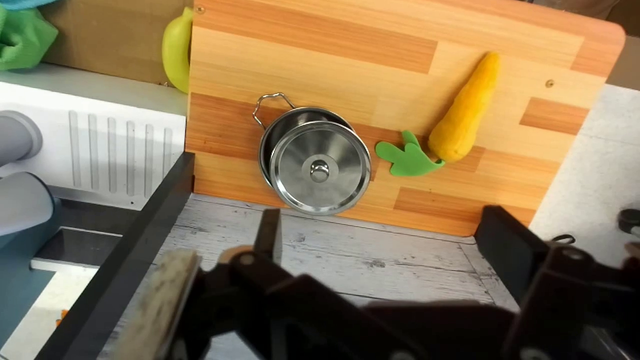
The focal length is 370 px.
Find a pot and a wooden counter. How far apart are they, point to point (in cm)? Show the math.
Pot: at (292, 122), depth ≈ 33.8 cm
Wooden counter: at (325, 54), depth ≈ 33.7 cm
Difference in the image plane ≈ 6.9 cm
Depth difference = 33.8 - 33.7 = 0.1 cm
Distance = sqrt(difference in the image plane^2 + depth difference^2) = sqrt(6.9^2 + 0.1^2) = 6.9 cm
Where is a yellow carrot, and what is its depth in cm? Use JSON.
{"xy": [465, 110], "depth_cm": 33.2}
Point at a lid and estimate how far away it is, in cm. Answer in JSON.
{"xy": [320, 168], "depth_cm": 34.1}
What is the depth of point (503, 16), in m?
0.327
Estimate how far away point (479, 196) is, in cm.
40.5
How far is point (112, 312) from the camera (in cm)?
22.8
